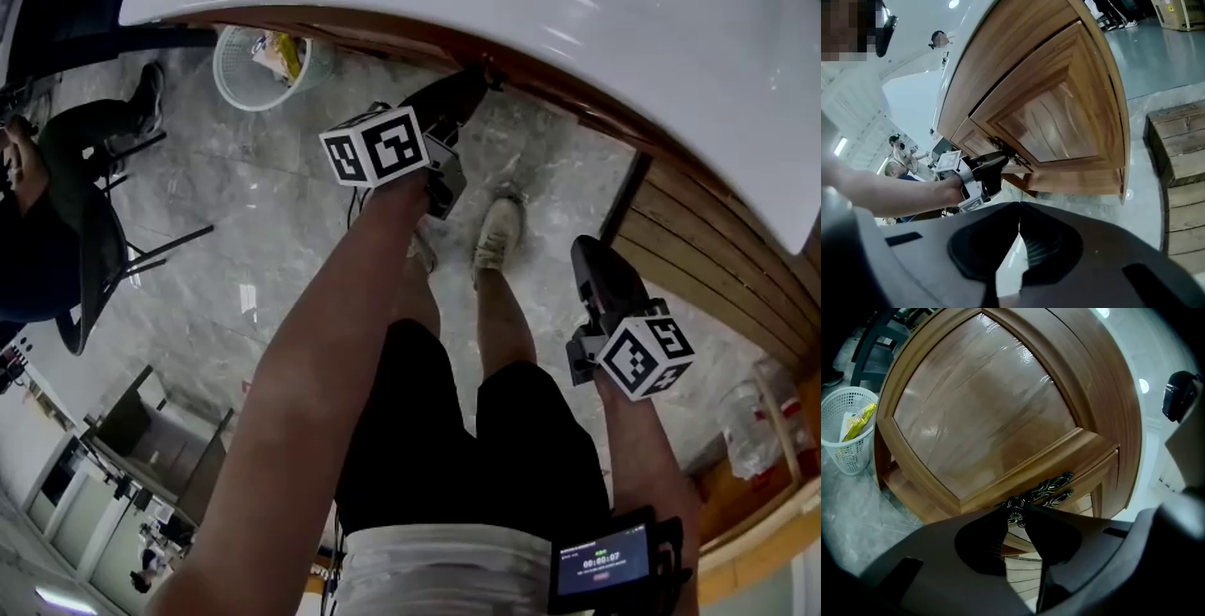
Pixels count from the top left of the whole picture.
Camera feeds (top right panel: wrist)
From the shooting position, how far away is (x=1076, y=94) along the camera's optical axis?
126 millimetres

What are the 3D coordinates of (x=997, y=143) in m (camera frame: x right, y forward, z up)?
(-0.042, 0.308, 0.031)

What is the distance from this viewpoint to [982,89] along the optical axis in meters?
0.176

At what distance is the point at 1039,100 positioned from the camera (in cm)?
15.9

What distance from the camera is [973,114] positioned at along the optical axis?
0.802ft

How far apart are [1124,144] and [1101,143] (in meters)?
0.044

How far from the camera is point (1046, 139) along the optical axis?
9.12 inches

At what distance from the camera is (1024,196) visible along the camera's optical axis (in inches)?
33.86

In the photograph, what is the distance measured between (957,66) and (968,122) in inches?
5.84

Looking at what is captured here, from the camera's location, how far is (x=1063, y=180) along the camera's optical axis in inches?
22.09

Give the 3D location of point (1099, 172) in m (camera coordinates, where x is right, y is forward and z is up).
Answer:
(0.409, 0.430, -0.090)

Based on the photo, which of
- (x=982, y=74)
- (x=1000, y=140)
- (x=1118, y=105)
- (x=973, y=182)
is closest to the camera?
(x=1118, y=105)

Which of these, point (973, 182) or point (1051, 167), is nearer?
point (973, 182)

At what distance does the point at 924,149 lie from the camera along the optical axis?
264.5cm

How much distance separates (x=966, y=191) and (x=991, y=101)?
21.0 cm

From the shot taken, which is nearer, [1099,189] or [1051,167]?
[1051,167]

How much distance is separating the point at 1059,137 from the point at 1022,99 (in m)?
0.105

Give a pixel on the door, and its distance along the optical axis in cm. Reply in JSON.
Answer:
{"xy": [1059, 119], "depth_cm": 17.5}
